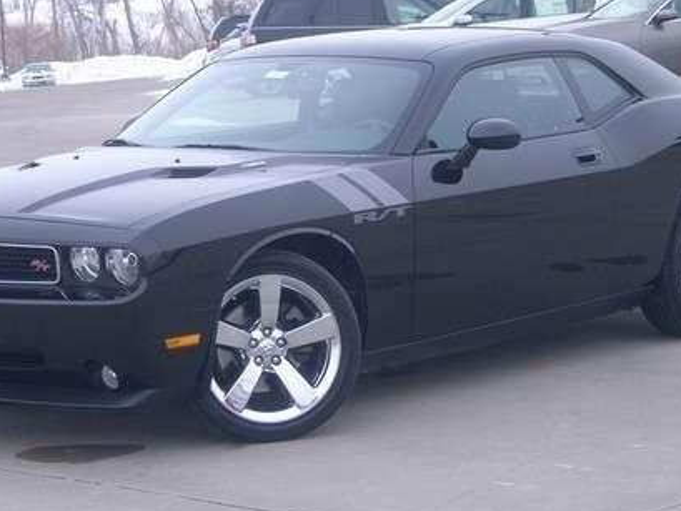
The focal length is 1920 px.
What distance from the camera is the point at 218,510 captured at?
602 centimetres

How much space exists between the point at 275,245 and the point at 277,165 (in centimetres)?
49

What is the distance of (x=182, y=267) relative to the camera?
21.5 ft

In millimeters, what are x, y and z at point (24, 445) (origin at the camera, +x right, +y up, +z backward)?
(-1176, -705, -7106)

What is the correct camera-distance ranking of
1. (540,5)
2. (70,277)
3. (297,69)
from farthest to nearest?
(540,5) → (297,69) → (70,277)

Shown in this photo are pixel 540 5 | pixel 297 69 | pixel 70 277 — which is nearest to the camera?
pixel 70 277

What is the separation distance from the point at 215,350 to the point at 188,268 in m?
0.36

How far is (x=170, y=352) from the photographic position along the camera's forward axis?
6.53 metres

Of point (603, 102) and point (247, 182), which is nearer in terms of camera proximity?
point (247, 182)

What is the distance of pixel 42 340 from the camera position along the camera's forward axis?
656cm

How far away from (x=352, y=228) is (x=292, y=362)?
0.55 meters

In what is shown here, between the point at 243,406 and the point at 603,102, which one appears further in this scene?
the point at 603,102

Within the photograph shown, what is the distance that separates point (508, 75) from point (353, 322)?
1.61 meters

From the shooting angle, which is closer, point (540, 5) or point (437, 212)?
point (437, 212)

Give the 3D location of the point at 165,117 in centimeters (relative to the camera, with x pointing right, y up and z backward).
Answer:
(-76, 60, -835)

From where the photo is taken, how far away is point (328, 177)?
7158 mm

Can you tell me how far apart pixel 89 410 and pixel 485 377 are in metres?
1.99

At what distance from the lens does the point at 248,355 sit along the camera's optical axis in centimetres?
687

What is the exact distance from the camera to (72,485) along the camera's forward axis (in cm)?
641

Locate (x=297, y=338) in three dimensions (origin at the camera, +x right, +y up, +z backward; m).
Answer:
(-0.16, -0.30, -6.95)

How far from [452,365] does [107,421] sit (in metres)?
1.69

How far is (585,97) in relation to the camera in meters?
8.42

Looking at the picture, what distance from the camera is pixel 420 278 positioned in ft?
24.1
